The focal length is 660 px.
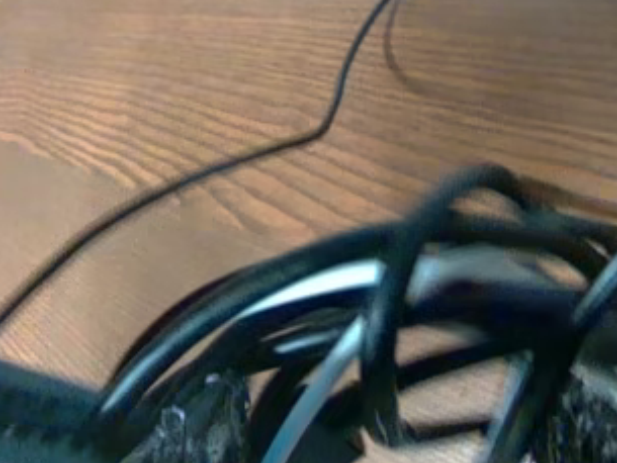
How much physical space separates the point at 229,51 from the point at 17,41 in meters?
0.391

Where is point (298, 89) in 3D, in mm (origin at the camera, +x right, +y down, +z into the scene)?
(-5, -89, 411)

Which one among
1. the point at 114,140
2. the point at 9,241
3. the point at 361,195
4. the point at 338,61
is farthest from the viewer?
the point at 9,241

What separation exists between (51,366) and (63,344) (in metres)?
0.023

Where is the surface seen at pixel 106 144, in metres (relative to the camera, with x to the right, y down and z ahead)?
(-0.168, -0.074, 0.564)

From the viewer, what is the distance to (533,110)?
29.6cm

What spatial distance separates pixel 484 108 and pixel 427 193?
5.1 centimetres

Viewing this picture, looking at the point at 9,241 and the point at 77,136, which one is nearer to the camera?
the point at 77,136

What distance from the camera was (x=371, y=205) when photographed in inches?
13.93

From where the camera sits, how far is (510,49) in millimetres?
310

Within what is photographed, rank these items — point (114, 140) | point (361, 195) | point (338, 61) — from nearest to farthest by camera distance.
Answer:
point (361, 195) < point (338, 61) < point (114, 140)

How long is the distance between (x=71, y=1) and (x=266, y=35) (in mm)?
319

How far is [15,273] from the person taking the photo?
2.090ft

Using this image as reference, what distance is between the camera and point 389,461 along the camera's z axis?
1.041ft

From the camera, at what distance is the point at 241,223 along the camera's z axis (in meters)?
0.425

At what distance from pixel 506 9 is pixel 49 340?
1.474 ft

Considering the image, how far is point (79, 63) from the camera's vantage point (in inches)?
24.78

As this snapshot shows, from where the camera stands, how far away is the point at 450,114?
329 mm

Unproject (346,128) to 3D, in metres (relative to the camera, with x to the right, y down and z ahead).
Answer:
(0.023, -0.060, 0.377)

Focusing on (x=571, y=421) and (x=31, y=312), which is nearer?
(x=571, y=421)

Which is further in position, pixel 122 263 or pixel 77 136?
pixel 77 136

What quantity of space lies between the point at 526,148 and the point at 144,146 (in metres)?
0.324

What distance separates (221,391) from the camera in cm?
9.0
